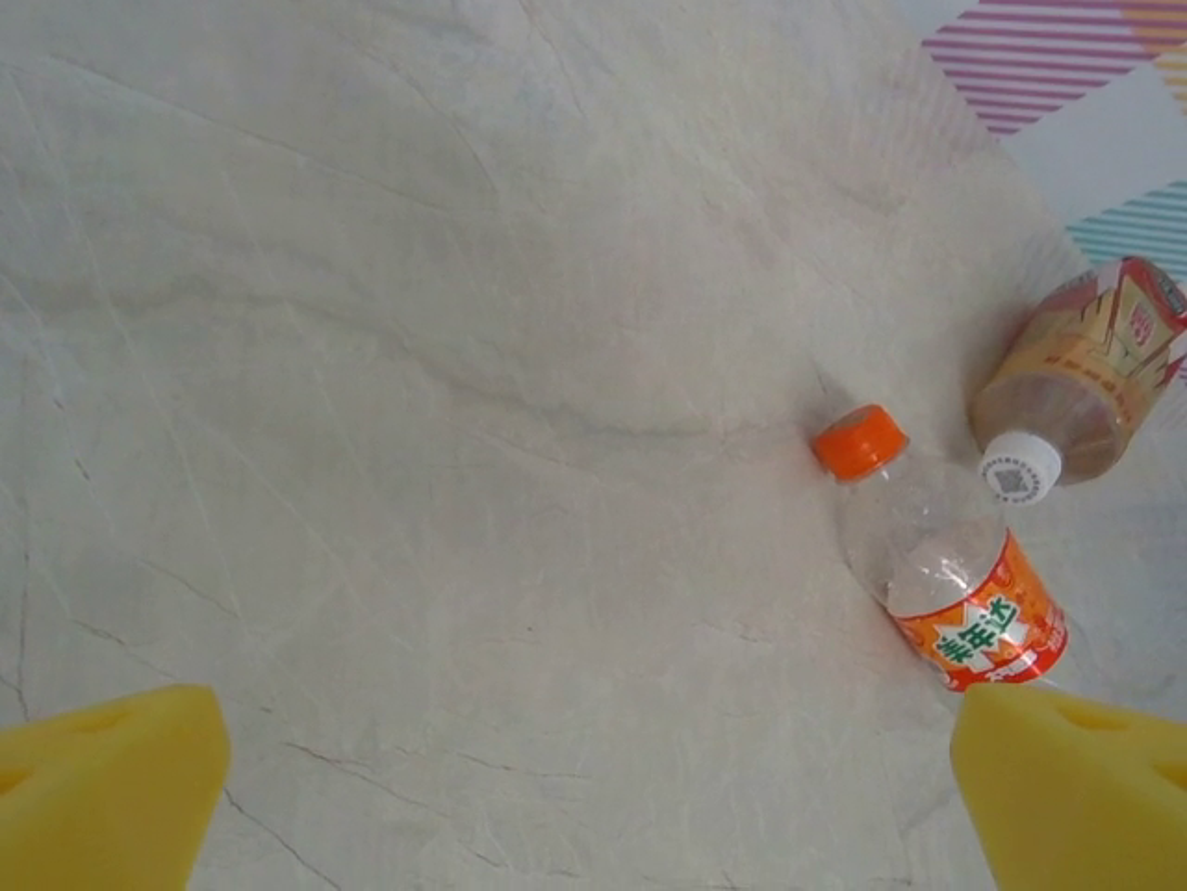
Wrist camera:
Which direction, left or right as seen by the camera, moves the orange cap seen at (x=863, y=440) horizontally farther from the tan bottle seen at (x=1098, y=351)?
=> left
If the tan bottle seen at (x=1098, y=351) were pushed straight away from the orange cap seen at (x=863, y=440), which way would it move from the camera's view, left or right?
=> right
